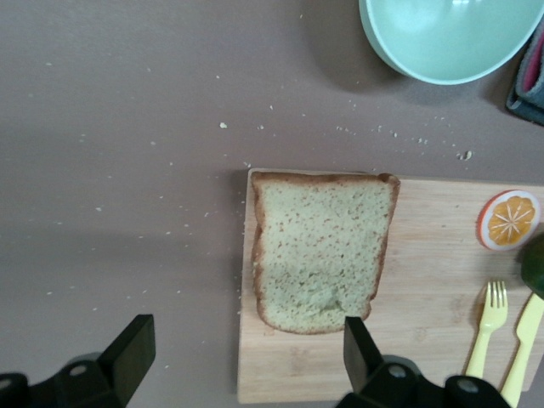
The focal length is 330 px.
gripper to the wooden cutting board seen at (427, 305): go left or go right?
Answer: right
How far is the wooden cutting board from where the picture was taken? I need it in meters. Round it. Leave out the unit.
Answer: 0.31
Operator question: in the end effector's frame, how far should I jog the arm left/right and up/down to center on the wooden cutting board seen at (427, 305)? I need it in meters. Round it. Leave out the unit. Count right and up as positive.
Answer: [0.16, -0.05]
